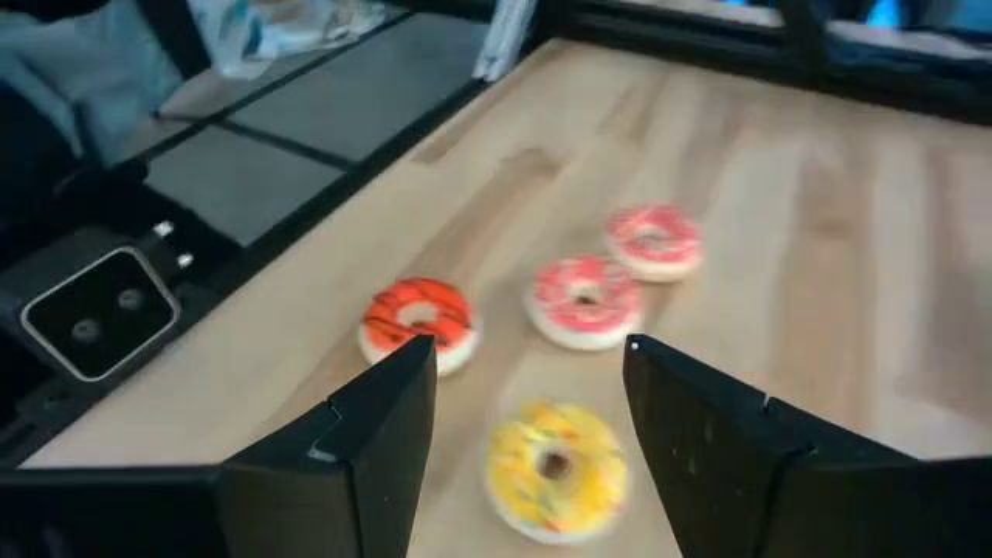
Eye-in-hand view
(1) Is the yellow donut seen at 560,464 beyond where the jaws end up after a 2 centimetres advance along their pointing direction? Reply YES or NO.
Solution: YES
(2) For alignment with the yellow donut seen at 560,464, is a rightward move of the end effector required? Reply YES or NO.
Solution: YES
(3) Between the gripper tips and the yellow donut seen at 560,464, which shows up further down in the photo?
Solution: the yellow donut seen at 560,464
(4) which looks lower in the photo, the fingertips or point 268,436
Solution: point 268,436
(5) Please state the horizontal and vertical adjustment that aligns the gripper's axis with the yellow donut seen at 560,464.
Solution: right 1.2 centimetres / down 6.5 centimetres
